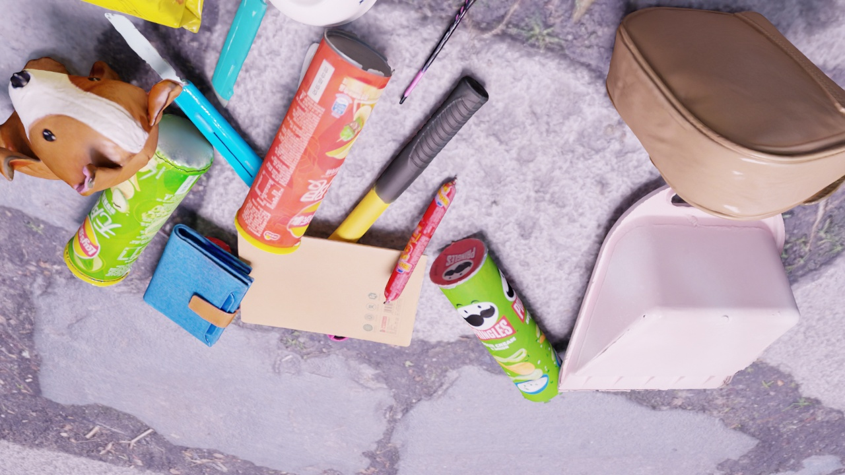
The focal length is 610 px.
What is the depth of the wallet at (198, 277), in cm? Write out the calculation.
Opposite edges: (160, 257), (238, 308)
True size parallel to the image plane ~ 10.7 cm
Apparent size = sqrt((238 - 160)**2 + (308 - 257)**2) = 93 px
Distance = focal length * true size / apparent size = 610 * 10.7 / 93 = 70.2 cm
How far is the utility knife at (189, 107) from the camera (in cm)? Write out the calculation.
Opposite edges: (113, 13), (255, 175)
True size parallel to the image plane ~ 20.4 cm
Apparent size = sqrt((255 - 113)**2 + (175 - 13)**2) = 215 px
Distance = focal length * true size / apparent size = 610 * 20.4 / 215 = 57.9 cm
